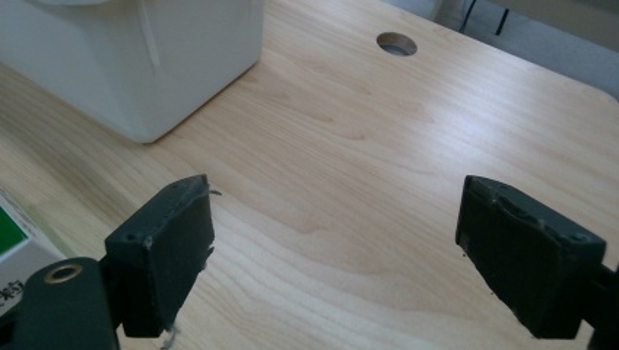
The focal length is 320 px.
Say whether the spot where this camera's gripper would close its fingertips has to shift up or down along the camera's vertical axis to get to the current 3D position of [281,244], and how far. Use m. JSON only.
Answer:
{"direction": "down", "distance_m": 0.040}

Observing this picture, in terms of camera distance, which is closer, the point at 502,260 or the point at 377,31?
the point at 502,260

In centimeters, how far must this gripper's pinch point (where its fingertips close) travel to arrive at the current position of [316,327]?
11.0

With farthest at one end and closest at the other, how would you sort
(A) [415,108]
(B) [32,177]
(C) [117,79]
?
(A) [415,108], (B) [32,177], (C) [117,79]

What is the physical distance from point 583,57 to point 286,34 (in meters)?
2.01

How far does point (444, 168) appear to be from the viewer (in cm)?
26.8

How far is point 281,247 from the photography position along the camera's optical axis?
210 mm

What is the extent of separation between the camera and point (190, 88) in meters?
0.24

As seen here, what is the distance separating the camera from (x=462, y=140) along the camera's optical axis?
0.953 ft

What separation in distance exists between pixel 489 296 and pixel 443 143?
134 millimetres

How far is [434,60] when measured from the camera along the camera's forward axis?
36.3cm

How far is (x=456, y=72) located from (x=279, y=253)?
0.29 m

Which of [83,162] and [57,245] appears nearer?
[57,245]

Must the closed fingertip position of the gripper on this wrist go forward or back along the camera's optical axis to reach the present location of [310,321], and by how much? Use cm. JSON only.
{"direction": "forward", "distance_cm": 7.4}

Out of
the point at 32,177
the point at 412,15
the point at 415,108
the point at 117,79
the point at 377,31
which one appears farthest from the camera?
the point at 412,15

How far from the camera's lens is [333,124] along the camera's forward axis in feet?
0.93

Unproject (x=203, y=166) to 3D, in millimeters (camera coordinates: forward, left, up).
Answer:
(240, 80, 6)

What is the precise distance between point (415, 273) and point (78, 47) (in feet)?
0.81

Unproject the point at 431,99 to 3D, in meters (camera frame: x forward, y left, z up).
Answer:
(0.320, -0.124, 0.076)

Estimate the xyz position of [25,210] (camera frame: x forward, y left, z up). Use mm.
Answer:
(204, 184, -23)

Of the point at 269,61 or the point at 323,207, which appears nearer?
the point at 323,207

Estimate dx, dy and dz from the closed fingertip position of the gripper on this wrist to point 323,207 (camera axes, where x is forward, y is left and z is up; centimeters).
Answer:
(12.0, -0.2, -1.8)

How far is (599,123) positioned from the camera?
331mm

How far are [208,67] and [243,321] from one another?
7.34 inches

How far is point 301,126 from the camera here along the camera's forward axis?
0.909 feet

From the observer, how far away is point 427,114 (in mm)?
306

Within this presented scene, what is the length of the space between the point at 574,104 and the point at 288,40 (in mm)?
323
